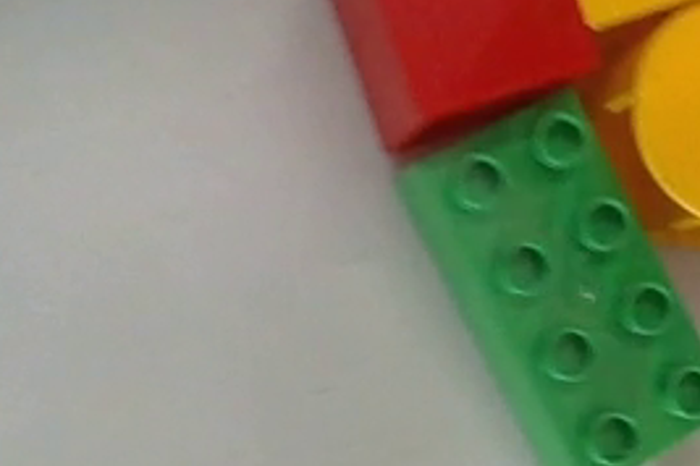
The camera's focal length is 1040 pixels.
Can you confirm whether the eight-stud green brick located at (564, 291) is wider than 2 inches? (yes/no)
No.
Would moving the eight-stud green brick located at (564, 291) left or right bring it to the horizontal centre of the image?
left
